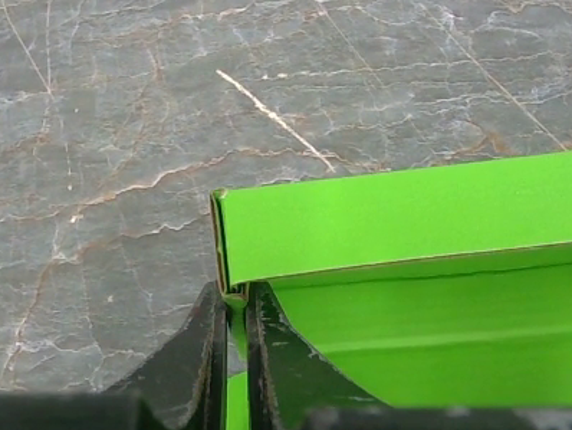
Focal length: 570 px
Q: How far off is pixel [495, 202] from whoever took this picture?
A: 122 millimetres, roughly.
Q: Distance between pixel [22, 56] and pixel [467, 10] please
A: Straight line: 200 millimetres.
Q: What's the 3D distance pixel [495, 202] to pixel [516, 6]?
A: Around 165 millimetres.
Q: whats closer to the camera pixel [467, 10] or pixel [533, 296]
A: The closer one is pixel [533, 296].
